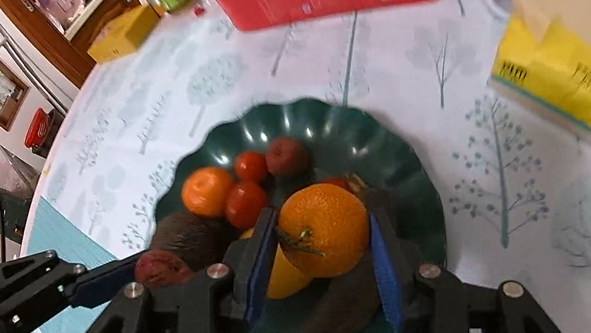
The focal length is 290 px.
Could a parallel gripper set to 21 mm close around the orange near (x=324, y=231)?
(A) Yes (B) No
(B) No
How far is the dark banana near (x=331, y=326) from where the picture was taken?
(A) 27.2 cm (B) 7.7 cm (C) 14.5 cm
(C) 14.5 cm
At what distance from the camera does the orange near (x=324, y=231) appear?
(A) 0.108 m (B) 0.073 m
(A) 0.108 m
